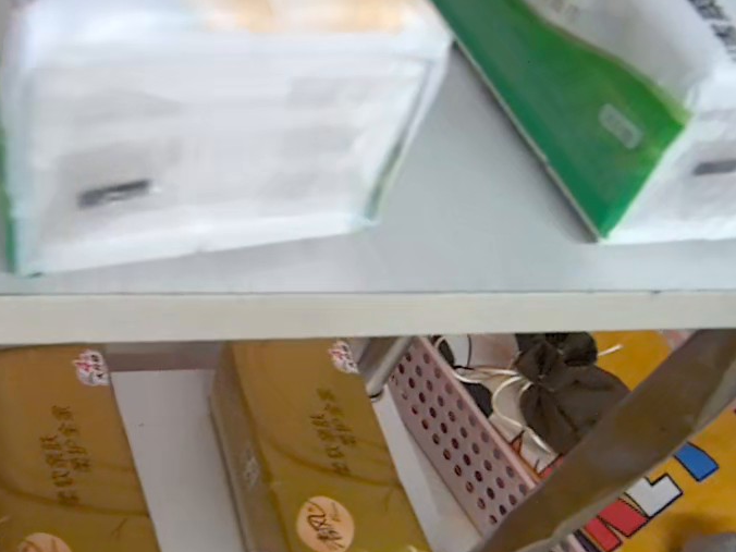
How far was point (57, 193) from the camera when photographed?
0.441 ft

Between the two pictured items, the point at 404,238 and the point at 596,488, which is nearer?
the point at 404,238

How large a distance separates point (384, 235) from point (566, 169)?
65 mm

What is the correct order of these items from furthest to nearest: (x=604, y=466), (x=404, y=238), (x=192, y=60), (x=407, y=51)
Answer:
(x=604, y=466) → (x=404, y=238) → (x=407, y=51) → (x=192, y=60)

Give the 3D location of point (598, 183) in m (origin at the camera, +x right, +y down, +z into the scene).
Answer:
(0.059, -0.021, 0.228)

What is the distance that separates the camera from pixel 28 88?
118mm

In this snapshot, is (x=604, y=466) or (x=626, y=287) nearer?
(x=626, y=287)

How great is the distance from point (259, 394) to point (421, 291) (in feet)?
0.822

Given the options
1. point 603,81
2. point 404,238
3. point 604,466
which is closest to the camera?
point 404,238

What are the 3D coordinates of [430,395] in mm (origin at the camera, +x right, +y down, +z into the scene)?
(45, 92, 608)

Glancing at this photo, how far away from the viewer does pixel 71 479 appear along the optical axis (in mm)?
331

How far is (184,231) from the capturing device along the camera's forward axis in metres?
0.160

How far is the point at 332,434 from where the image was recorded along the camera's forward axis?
41.9cm

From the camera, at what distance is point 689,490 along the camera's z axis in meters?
0.596

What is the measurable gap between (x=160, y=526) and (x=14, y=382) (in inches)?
4.88

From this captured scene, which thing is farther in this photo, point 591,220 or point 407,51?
point 591,220

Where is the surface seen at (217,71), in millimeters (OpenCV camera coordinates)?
(-28, -34, 138)

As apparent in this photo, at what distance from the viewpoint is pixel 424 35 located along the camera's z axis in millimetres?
159

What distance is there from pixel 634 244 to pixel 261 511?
9.58 inches

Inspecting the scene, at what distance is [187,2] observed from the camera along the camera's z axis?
131mm

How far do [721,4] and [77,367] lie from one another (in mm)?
310

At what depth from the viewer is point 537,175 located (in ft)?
0.818

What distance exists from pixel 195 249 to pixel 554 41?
0.130m
